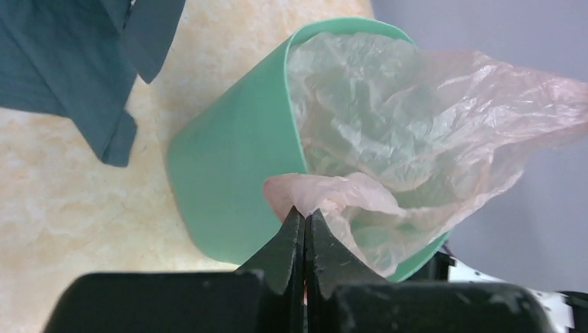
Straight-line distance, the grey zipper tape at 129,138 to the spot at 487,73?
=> I can't see the grey zipper tape here.
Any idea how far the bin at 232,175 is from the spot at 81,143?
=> Straight-line distance, the bin at 232,175 to the spot at 81,143: 19.3 cm.
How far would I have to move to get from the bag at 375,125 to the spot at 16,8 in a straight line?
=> Going straight from the bag at 375,125 to the spot at 16,8 covers 37.1 cm.
